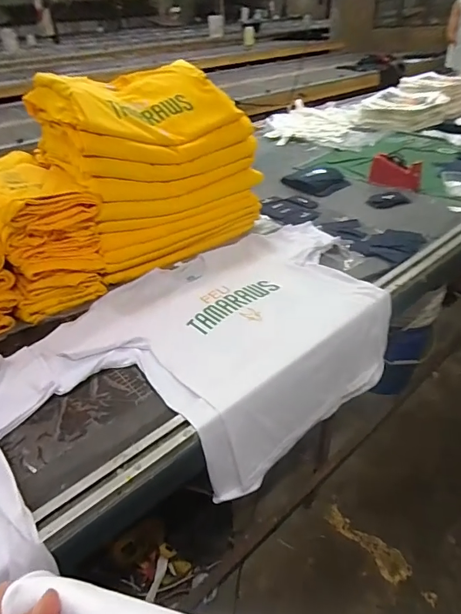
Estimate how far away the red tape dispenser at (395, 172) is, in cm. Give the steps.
Opposite edges: (370, 167), (421, 175)
Actual span: about 20.5 cm
Span in pixels = sqrt((421 - 370)^2 + (175 - 167)^2) = 52 px
Focal length: about 410 px
Distance = focal length * actual span / span in pixels = 410 * 20.5 / 52 = 161.6 cm
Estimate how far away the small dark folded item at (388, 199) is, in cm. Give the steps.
Opposite edges: (368, 205), (405, 195)
Actual span: about 14.3 cm
Span in pixels = sqrt((405 - 368)^2 + (205 - 195)^2) = 38 px
Distance = focal length * actual span / span in pixels = 410 * 14.3 / 38 = 154.3 cm
